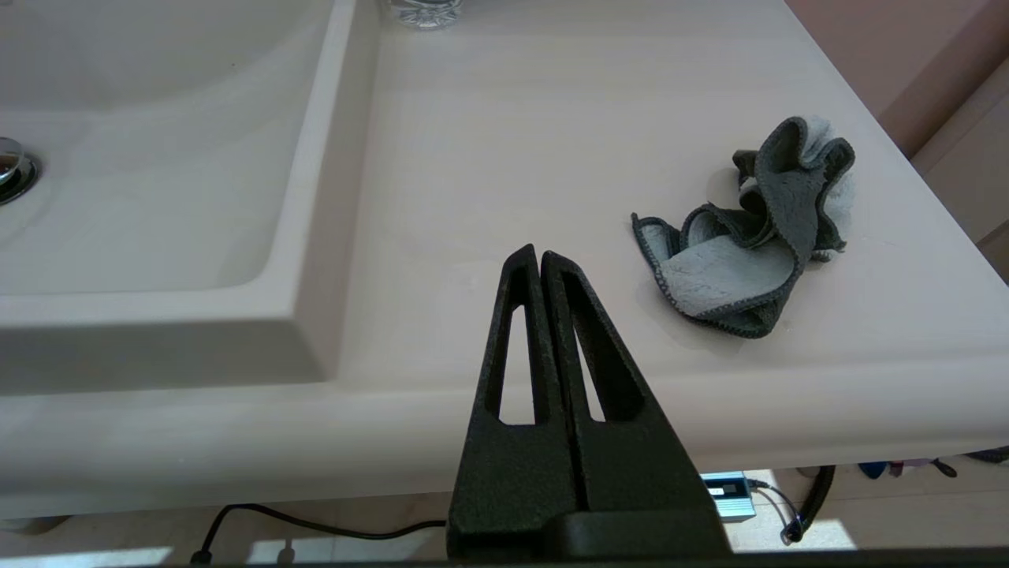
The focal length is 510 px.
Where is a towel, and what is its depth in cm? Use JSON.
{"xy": [727, 263], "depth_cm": 26.0}
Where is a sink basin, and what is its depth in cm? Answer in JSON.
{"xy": [187, 117], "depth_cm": 42.2}
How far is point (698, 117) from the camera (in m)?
0.38
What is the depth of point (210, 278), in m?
0.31
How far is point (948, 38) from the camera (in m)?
0.63
